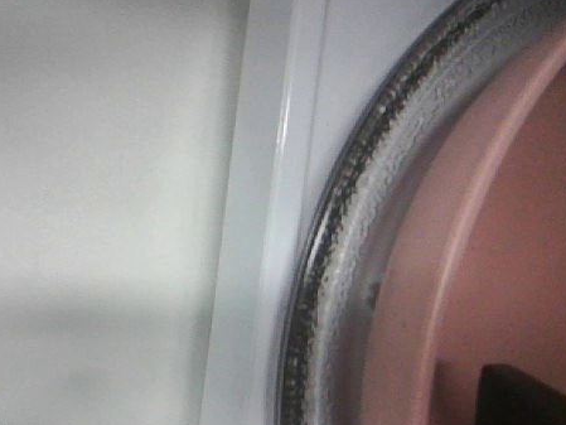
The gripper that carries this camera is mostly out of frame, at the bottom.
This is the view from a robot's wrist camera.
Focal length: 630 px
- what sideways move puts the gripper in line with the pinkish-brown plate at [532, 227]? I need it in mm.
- 73mm right
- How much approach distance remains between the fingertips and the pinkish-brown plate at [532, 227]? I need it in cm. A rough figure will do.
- 4cm
